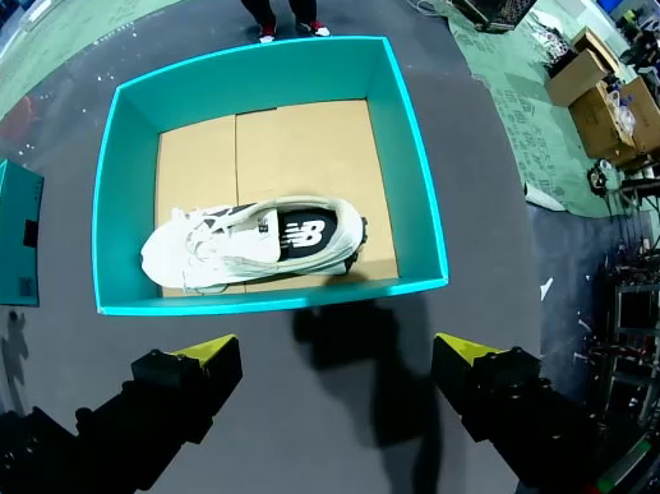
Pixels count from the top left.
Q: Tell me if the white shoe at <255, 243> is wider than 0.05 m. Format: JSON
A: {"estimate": true}
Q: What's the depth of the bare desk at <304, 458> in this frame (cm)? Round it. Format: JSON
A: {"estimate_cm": 32}
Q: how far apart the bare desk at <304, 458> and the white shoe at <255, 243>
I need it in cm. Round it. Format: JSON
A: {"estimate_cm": 34}
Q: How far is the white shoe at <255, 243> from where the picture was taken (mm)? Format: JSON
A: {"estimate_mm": 271}
